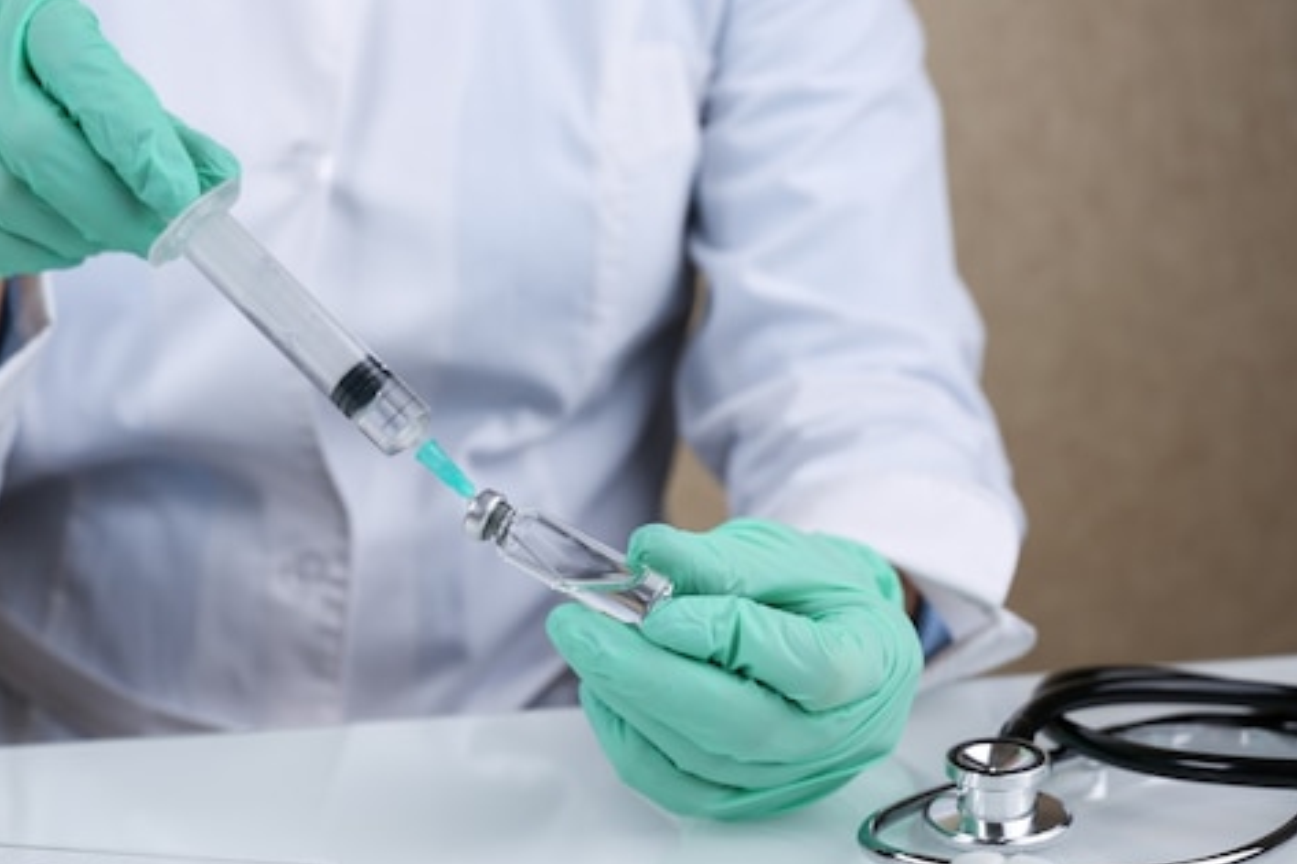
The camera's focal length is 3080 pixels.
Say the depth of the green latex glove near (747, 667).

36.7in.

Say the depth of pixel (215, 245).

37.3in.

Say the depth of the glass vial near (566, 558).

36.5in.

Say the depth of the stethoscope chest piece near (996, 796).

35.0in.

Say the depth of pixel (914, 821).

36.2in.

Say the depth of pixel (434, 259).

47.9in.

